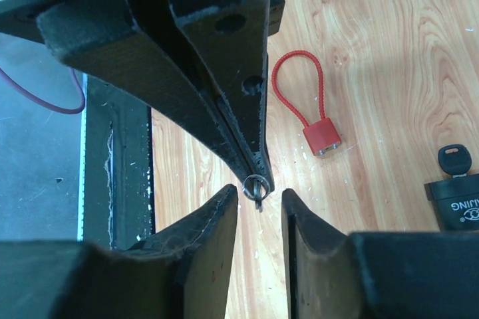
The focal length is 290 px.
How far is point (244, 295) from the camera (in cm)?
32.0
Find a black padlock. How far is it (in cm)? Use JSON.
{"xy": [466, 196], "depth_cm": 24.8}
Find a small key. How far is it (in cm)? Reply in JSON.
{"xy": [454, 155], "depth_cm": 26.5}
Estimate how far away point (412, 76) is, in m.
0.31
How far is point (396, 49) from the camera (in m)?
0.32
